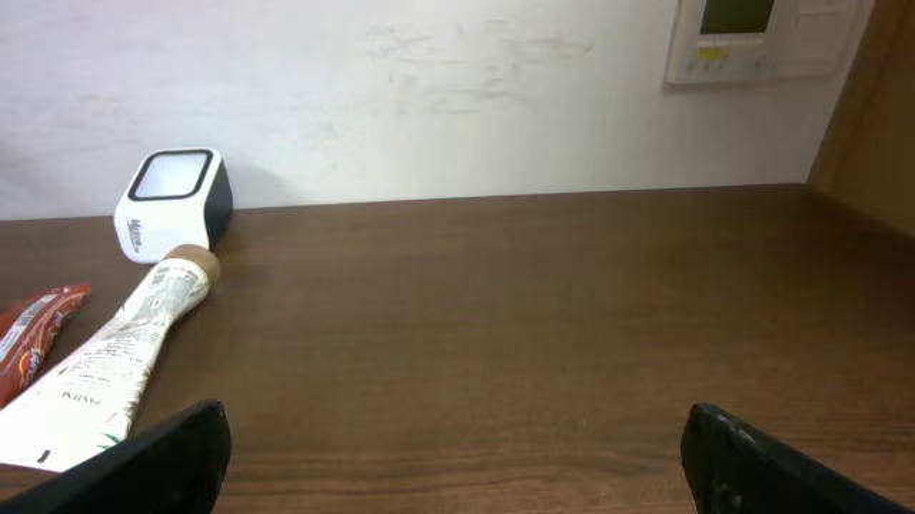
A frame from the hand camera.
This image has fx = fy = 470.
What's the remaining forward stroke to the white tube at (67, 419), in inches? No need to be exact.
6 inches
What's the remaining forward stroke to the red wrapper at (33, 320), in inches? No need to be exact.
9 inches
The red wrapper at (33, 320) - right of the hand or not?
No
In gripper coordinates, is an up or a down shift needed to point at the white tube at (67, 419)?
Down
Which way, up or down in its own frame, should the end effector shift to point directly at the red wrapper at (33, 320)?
Down
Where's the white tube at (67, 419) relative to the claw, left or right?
Left
